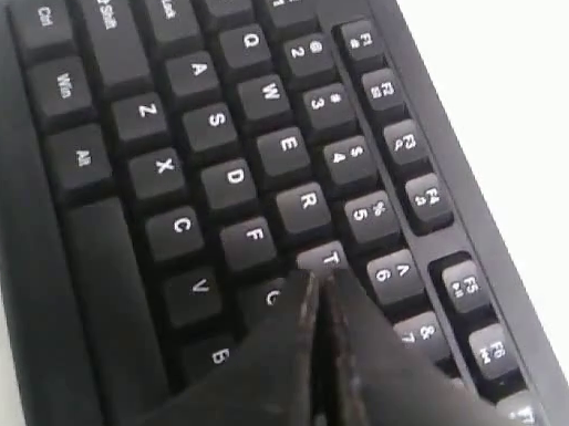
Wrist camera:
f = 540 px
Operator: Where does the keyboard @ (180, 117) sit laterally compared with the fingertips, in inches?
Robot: left: 1.7 inches
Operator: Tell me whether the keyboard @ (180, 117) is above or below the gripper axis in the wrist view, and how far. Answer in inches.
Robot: up: 1.3 inches
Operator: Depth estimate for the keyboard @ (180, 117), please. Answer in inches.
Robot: 6.7 inches
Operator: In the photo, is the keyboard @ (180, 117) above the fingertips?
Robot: yes
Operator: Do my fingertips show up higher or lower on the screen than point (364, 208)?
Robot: lower
